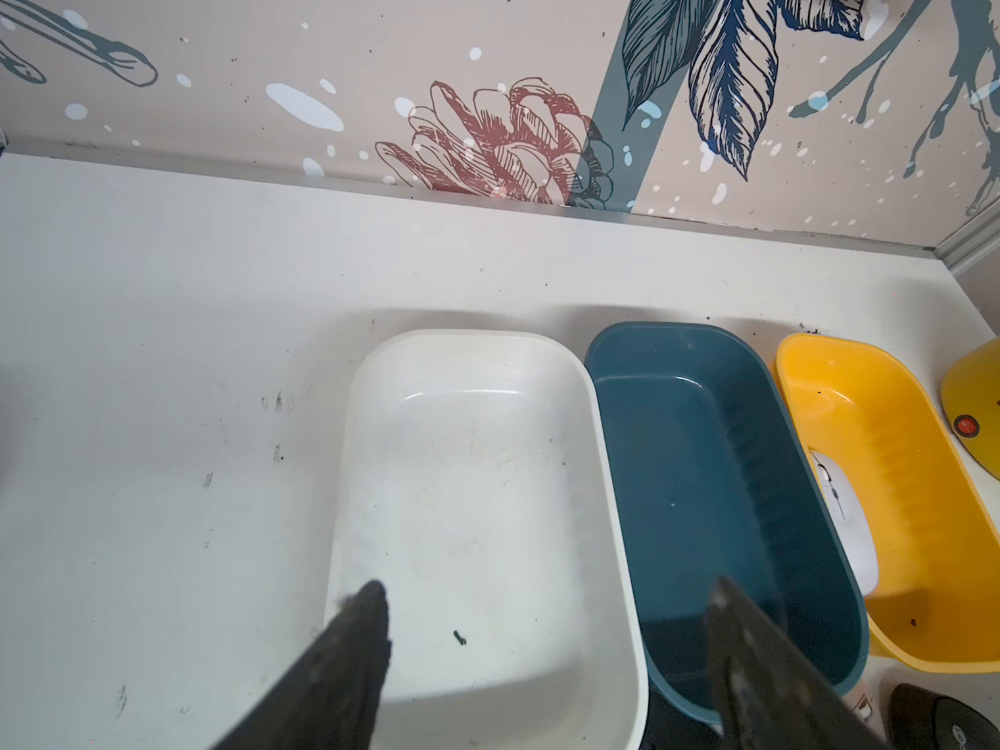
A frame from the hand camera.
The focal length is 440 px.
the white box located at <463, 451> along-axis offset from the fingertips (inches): 8
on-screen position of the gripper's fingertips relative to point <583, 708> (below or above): above
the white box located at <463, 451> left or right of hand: left
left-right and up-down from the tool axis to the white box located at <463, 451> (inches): left: 2; down: 5
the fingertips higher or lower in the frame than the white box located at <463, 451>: lower
